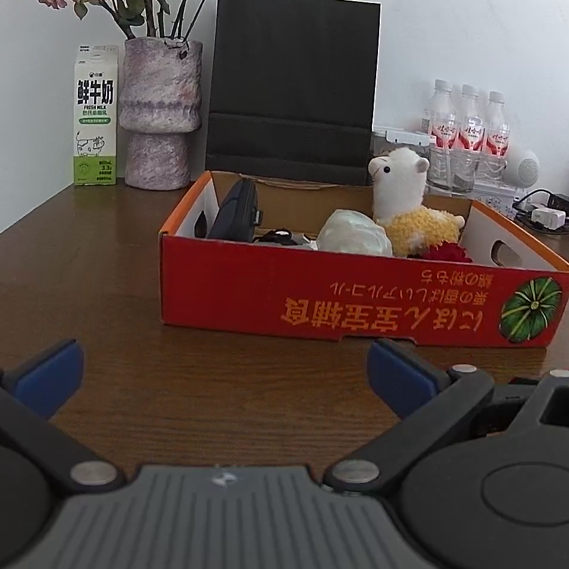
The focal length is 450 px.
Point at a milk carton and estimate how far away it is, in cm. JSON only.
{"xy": [97, 64], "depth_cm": 66.6}
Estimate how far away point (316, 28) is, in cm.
62.4
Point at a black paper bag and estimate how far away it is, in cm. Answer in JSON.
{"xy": [294, 61], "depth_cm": 64.1}
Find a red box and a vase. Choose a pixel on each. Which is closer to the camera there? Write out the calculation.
Red box: pixel (507, 300), depth ≈ 28.6 cm
Vase: pixel (161, 97), depth ≈ 65.1 cm
Depths: 28.6 < 65.1
Answer: red box
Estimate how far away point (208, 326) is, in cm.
32.0
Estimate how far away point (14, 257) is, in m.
0.422
